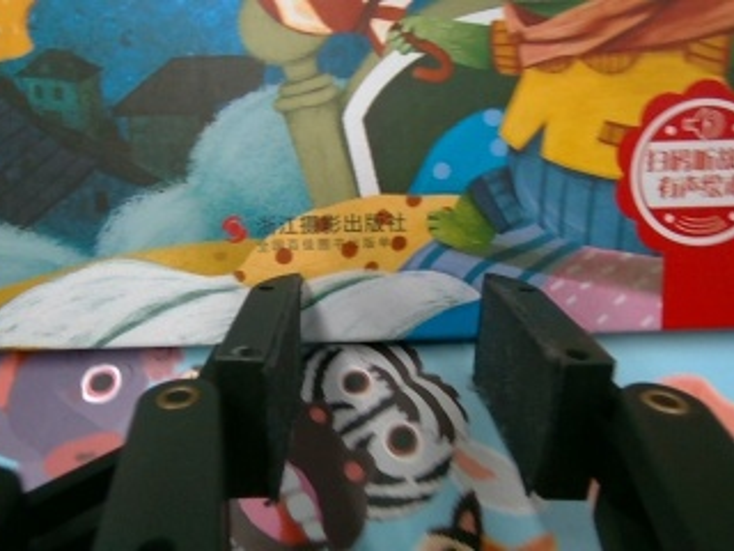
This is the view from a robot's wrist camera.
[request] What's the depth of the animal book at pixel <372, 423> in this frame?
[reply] Its depth is about 10.3 cm.
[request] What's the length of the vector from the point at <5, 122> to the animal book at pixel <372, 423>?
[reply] approx 9.4 cm
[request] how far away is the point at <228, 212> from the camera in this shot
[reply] It's 9.5 cm away.
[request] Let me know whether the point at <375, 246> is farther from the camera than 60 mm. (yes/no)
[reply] yes
